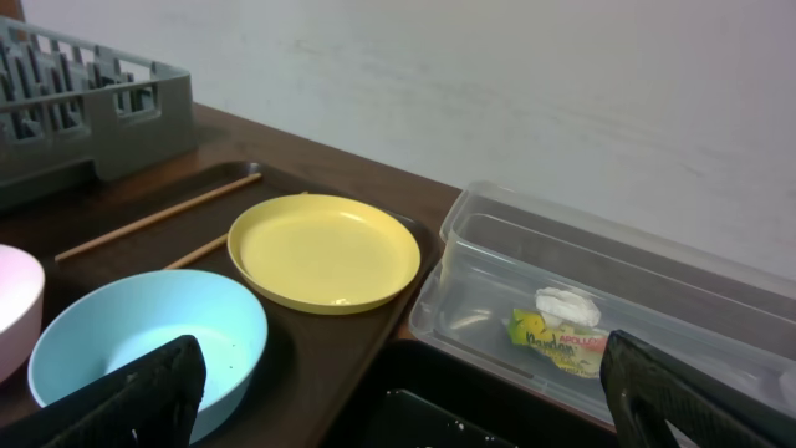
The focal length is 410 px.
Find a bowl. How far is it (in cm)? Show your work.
Pixel: (20, 268)
Edges: (22, 250), (22, 363)
Size in the image = 363 - 250 = 113 px
Physical size: about 7.2 cm
Distance from the camera = focal length * physical size / size in the image = 410 * 7.2 / 113 = 26.1 cm
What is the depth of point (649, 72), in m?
0.476
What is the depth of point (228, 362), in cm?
27.3
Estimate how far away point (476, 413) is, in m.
0.275
